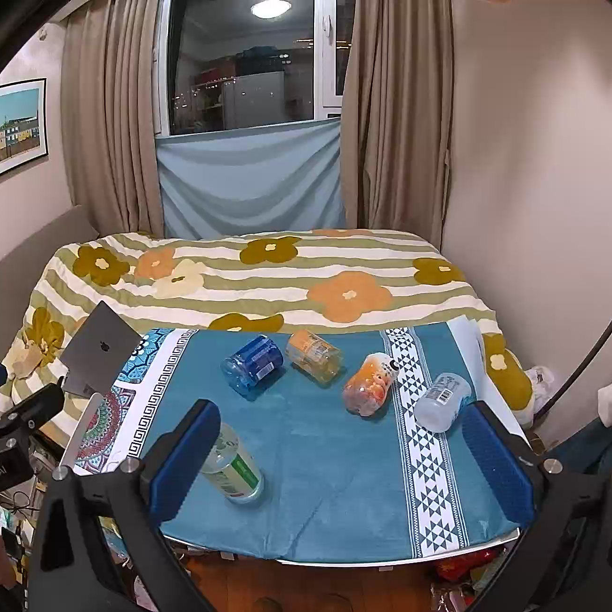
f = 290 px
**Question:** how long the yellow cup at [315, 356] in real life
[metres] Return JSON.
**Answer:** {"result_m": 0.099}

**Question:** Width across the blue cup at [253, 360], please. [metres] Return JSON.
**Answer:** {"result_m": 0.058}

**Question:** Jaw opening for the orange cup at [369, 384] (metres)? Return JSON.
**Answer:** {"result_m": 0.056}

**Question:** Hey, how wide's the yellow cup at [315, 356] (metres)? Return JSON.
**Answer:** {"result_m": 0.059}

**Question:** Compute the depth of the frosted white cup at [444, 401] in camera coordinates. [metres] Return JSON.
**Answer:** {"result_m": 0.359}

